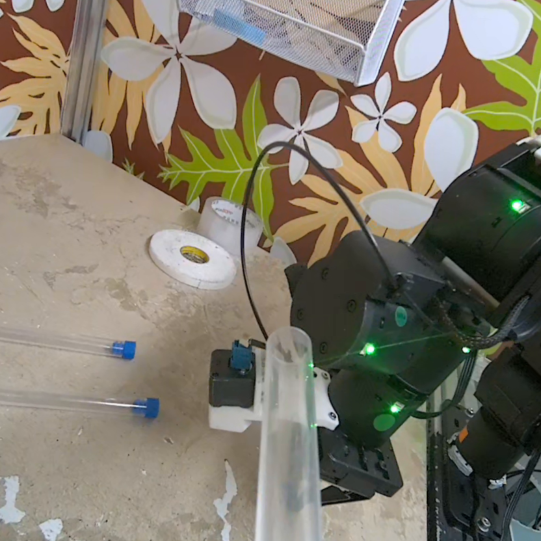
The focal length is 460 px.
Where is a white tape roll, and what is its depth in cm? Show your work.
Pixel: (187, 254)
Opposite edges: (149, 241), (234, 276)
Apparent size = sqrt((234 - 149)^2 + (276 - 241)^2) = 92 px
True size: about 12.1 cm
Distance = focal length * true size / apparent size = 460 * 12.1 / 92 = 60.5 cm
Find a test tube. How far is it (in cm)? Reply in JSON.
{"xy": [100, 345], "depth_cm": 43.7}
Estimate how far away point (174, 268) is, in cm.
58.8
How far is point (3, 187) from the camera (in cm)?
58.4
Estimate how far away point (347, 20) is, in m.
0.649
